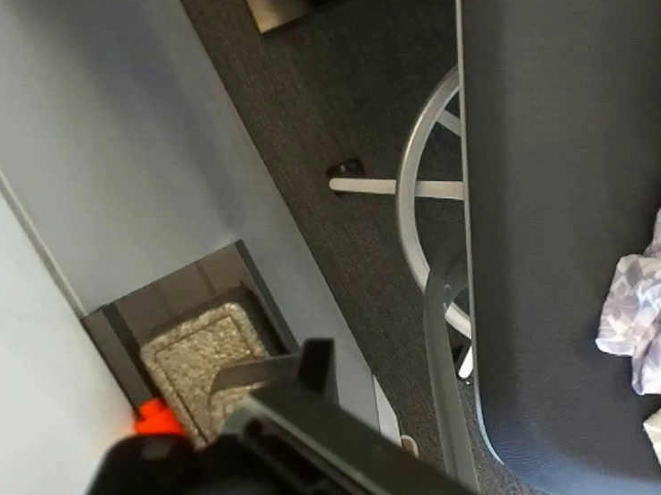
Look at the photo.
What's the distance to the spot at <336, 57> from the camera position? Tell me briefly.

Roughly 113.2 centimeters.

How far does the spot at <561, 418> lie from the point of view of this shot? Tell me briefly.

Roughly 46.1 centimeters.

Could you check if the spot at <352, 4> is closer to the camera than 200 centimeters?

Yes

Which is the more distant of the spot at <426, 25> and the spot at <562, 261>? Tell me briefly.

The spot at <426, 25> is further away.

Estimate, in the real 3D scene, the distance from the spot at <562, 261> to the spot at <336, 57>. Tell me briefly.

That's roughly 77.8 centimeters.

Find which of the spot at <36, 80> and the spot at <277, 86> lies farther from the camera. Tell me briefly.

The spot at <277, 86> lies farther out.

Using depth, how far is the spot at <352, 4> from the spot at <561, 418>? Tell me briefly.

Roughly 85.6 centimeters.

